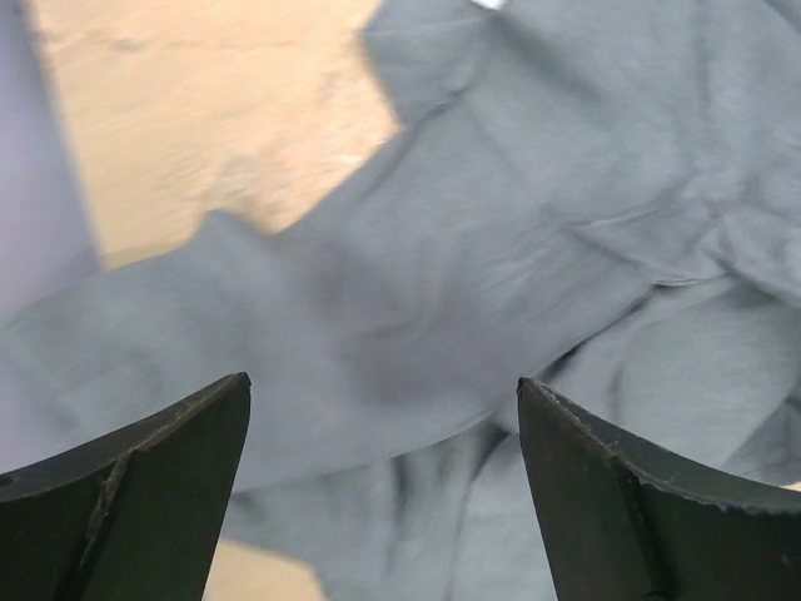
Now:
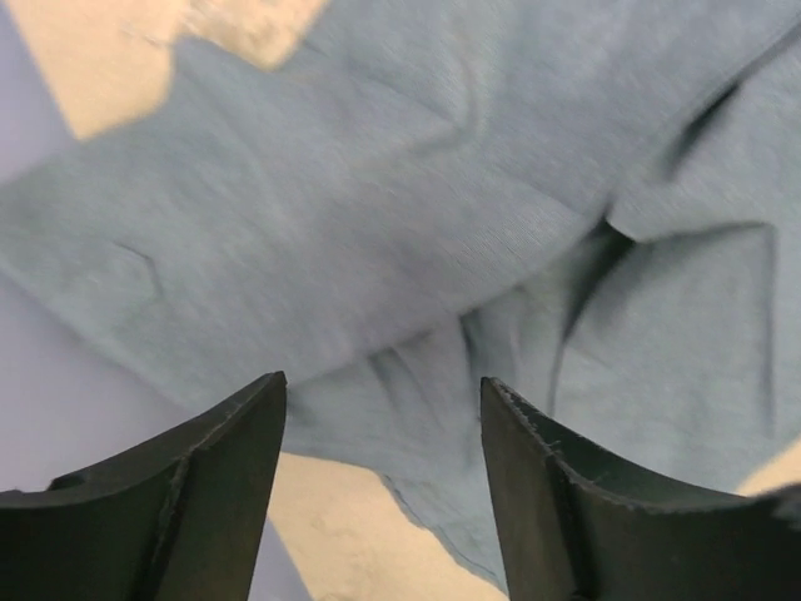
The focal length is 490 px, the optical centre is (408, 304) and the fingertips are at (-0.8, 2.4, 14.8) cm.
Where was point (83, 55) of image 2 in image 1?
[123, 198]
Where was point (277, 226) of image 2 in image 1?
[262, 361]
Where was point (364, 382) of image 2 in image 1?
[312, 495]
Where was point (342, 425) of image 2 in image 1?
[288, 525]
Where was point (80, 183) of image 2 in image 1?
[106, 299]
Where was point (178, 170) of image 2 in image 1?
[187, 304]
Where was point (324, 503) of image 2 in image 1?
[259, 591]
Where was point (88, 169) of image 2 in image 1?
[113, 291]
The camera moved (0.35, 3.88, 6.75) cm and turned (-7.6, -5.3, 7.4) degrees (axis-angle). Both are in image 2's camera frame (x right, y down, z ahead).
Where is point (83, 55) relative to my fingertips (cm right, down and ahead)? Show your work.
Same point in image 1: (123, 198)
Lens distortion: small
Without the rotation = (123, 198) rotated by (7.6, 5.3, -7.4) degrees = (158, 170)
Parallax in y = 170 - 55 = 115 px
Pixels from centre = 170 - 304 = -134 px
Depth = (focal length · move down - pixels from centre · move ahead) / parallax = (490 · 3.88 - (-134) · 6.75) / 115 = (1901.2 - (-904.5)) / 115 = 2805.7 / 115 = 24.4 cm
Right of the camera ≈ -16.5 cm
Down from the camera ≈ -12.6 cm
From the fingertips = (right, down, depth) - fingertips = (-16.5, -12.6, 24.4) - (-0.8, 2.4, 14.8) = (-15.7, -15.0, 9.6) cm
Would the fingertips close on that exact spot? no
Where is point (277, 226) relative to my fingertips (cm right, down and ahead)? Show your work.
Same point in image 1: (262, 361)
Lens distortion: small
Without the rotation = (262, 361) rotated by (7.6, 5.3, -7.4) degrees = (315, 310)
Parallax in y = 310 - 226 = 84 px
Pixels from centre = 310 - 304 = 6 px
Depth = (focal length · move down - pixels from centre · move ahead) / parallax = (490 · 3.88 - 6 · 6.75) / 84 = (1901.2 - 40.5) / 84 = 1860.7 / 84 = 22.2 cm
Right of the camera = (x - centre x) · depth / focal length = (277 - 408) · 22.2 / 490 = -5.9 cm
Down from the camera = (y - centre y) · depth / focal length = (226 - 304) · 22.2 / 490 = -3.5 cm
From the fingertips = (right, down, depth) - fingertips = (-5.9, -3.5, 22.2) - (-0.8, 2.4, 14.8) = (-5.1, -5.9, 7.4) cm
Would the fingertips close on that exact spot? no
